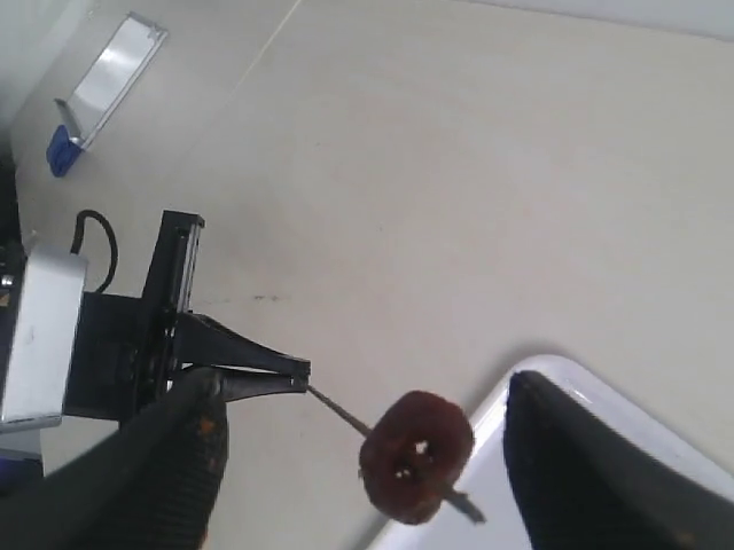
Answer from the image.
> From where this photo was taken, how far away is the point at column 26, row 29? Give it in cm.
The point at column 26, row 29 sits 174.1 cm from the camera.
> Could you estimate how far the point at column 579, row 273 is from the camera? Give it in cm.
From the viewpoint of this photo, the point at column 579, row 273 is 36.1 cm away.
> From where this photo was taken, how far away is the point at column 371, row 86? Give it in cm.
By my estimate, the point at column 371, row 86 is 60.9 cm from the camera.
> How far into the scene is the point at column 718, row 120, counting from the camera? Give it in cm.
Relative to the camera, the point at column 718, row 120 sits at a depth of 35.0 cm.
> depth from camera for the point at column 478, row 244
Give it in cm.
Along the camera's viewing axis, the point at column 478, row 244 is 42.1 cm out.
